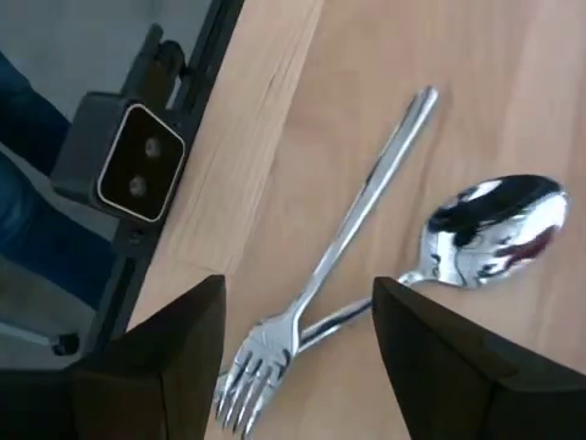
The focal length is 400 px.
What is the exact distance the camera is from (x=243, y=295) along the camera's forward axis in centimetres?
17.3

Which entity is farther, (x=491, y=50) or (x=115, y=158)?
(x=491, y=50)

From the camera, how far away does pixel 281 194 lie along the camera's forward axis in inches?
7.07

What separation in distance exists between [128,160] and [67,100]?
4.426 feet

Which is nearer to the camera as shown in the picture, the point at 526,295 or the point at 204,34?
the point at 526,295

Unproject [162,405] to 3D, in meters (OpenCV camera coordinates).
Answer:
(-0.019, 0.027, 0.055)

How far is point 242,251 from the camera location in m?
0.177

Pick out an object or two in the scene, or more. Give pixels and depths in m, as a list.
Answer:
- spoon [488,232]: 0.147 m
- fork [272,340]: 0.162 m

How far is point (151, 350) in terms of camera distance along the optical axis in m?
0.062

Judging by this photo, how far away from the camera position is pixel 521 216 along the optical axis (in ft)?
0.464

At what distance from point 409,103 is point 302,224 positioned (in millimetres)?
71

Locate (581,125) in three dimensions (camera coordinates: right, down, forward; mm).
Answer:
(112, -37, 161)

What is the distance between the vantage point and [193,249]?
7.18 inches

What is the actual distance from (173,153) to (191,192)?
0.82 inches

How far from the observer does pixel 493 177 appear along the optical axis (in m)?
0.163

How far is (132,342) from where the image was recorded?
0.064m
